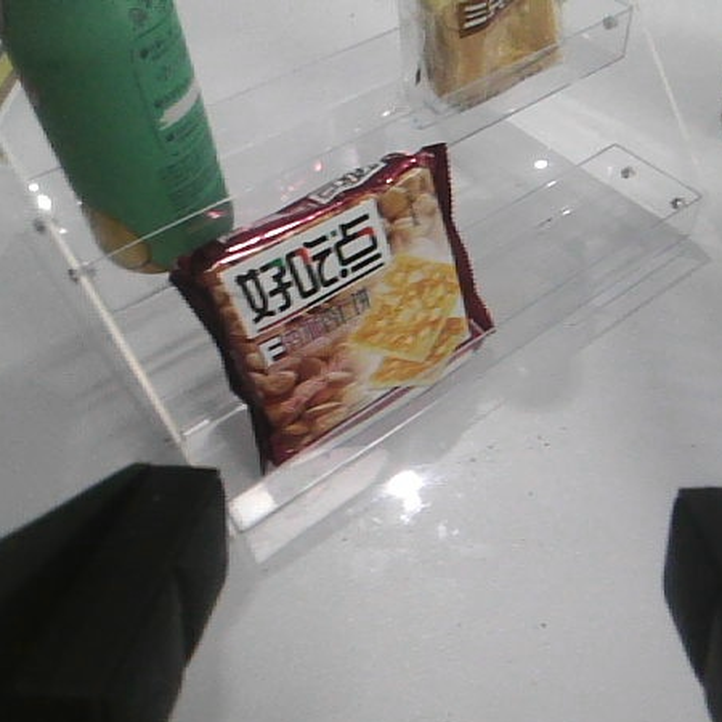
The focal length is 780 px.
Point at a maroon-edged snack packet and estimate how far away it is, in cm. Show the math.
Pixel: (337, 305)
Edge pixels: (225, 363), (463, 244)
Apparent size = sqrt((463 - 225)^2 + (363 - 244)^2) = 266 px
Actual size ≈ 13.8 cm
Distance = focal length * actual size / apparent size = 780 * 13.8 / 266 = 40.5 cm
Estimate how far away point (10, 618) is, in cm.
7.4
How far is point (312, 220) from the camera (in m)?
0.356
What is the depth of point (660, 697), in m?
0.340
